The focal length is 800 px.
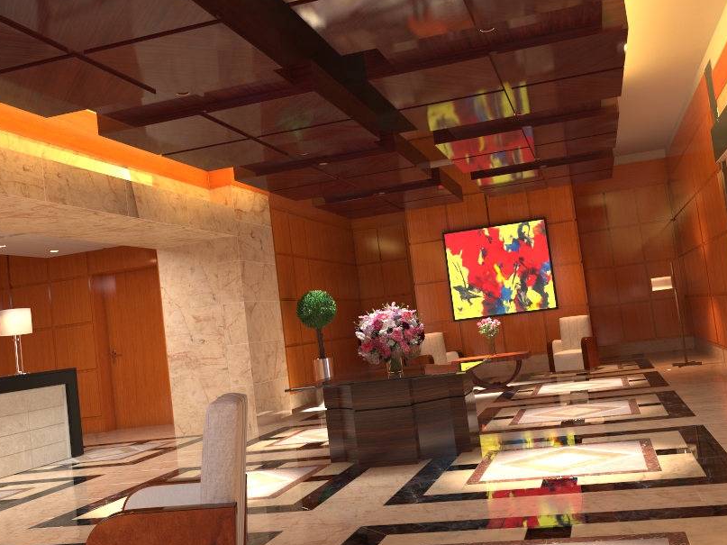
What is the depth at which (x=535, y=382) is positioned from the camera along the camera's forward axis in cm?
1290

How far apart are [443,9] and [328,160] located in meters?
4.66

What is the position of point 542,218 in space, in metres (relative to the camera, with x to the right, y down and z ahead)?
(3.37, -1.02, 14.89)

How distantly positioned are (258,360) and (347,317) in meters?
5.52

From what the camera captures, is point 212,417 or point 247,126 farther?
point 247,126

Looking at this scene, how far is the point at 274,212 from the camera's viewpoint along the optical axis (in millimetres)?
13922

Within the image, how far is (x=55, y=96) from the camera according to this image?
6.34 meters

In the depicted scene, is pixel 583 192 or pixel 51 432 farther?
pixel 583 192

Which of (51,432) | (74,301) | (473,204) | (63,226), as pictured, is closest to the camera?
(63,226)

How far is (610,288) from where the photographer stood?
54.6ft

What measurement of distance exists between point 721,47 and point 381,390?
582 cm

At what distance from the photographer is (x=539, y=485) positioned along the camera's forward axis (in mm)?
5340

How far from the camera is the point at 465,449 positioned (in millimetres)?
7026

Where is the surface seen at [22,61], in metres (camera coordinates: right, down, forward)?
(-2.34, -1.45, 5.54)

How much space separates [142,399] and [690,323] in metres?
10.6

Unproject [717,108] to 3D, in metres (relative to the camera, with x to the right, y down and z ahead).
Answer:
(4.41, -2.04, 9.78)

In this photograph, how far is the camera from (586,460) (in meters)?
5.95

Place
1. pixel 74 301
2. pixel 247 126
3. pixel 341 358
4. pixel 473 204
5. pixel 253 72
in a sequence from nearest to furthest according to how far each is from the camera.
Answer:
pixel 253 72, pixel 247 126, pixel 74 301, pixel 473 204, pixel 341 358

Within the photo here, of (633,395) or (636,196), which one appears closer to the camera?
(633,395)

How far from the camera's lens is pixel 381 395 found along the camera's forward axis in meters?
6.85

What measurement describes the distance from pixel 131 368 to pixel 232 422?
11311 mm

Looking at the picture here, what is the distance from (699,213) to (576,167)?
2.11 meters

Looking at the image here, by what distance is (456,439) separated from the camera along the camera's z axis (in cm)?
705
